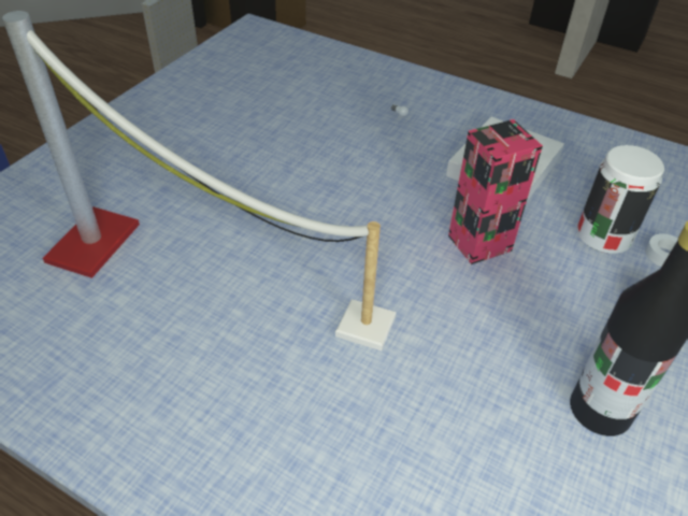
[request] Does the camera see the jar @ [619, 198] from a shorter distance than the spot at [425, 174]? True or false?
[reply] true
[request] For this image, determine the depth of the box @ [492, 189].
[reply] about 0.875 m
[request] Of the spot at [180, 377] and the spot at [552, 166], which lies nearer to the camera?
[reply] the spot at [180, 377]
[request] Is it the spot at [595, 139] or the spot at [194, 255] that's farther from the camera?
[reply] the spot at [595, 139]
[request] What's the 3D distance the box @ [492, 189] to the spot at [180, 377]?
[reply] about 0.474 m
[request] Checking: how far is the spot at [583, 295] from my camera right now?
[reply] about 0.939 m
